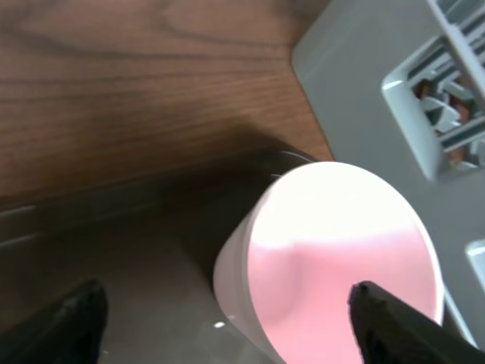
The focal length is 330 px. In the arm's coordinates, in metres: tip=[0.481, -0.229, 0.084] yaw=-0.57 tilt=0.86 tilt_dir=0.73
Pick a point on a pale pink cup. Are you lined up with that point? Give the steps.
Pale pink cup: pixel (331, 233)
Going straight down, the gripper lands at: (182, 302)
Error right in the image ≈ 0.057 m
Error up in the image ≈ 0.029 m
Image right, in the arm's axes = (cos(yaw), sin(yaw)) = (cos(-0.57), sin(-0.57)) = (0.842, -0.540)
Image up, in the arm's axes = (-sin(yaw), cos(yaw)) = (0.540, 0.842)
Move = error right × image right + error up × image up = 0.057 × (0.842, -0.540) + 0.029 × (0.540, 0.842) = (0.064, -0.006) m
Target = tip + move = (0.481, -0.229) + (0.064, -0.006) = (0.545, -0.235) m
Length of the move = √(0.064² + (-0.006)²) = 0.064 m
Lined up (within 0.02 m)? 0.064 ≥ 0.02, so no
